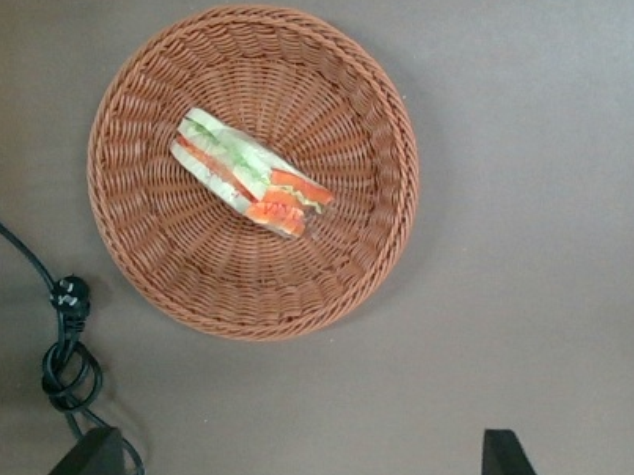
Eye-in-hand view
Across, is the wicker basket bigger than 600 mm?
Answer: no
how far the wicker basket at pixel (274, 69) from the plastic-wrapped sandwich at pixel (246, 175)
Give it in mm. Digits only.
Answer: 137
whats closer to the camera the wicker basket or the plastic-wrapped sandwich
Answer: plastic-wrapped sandwich
